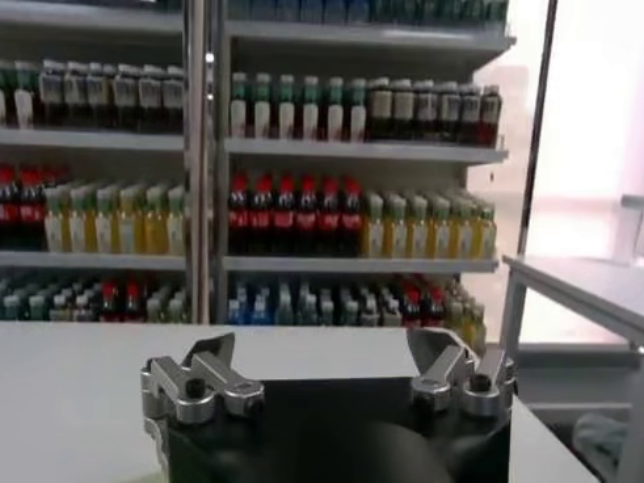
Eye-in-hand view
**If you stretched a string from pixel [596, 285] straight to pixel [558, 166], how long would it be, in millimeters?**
1188

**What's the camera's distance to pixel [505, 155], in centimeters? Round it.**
135

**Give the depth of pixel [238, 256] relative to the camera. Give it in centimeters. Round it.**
132

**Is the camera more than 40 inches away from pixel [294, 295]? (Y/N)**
Y.

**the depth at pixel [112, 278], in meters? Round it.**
1.41

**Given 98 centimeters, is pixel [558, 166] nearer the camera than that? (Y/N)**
N.

